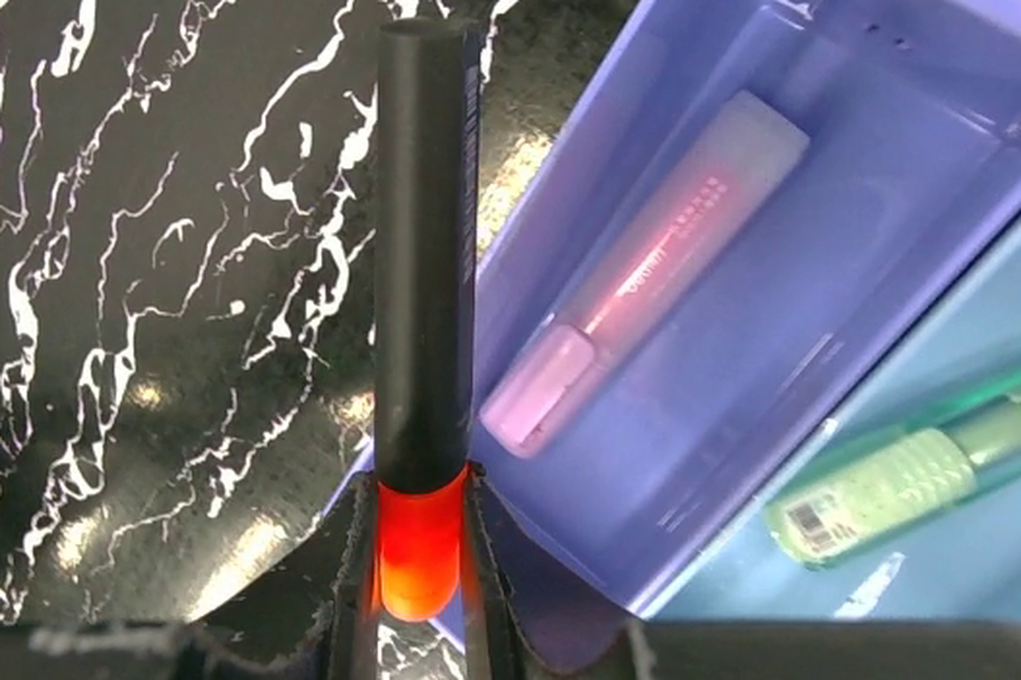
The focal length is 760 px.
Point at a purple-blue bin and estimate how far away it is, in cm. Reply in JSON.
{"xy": [903, 61], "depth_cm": 16.7}
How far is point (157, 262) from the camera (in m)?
0.300
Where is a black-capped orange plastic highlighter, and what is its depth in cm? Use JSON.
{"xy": [427, 57], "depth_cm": 9.9}
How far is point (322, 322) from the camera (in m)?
0.273
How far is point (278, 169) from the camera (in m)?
0.267
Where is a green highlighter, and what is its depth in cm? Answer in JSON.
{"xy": [987, 438], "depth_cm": 18.2}
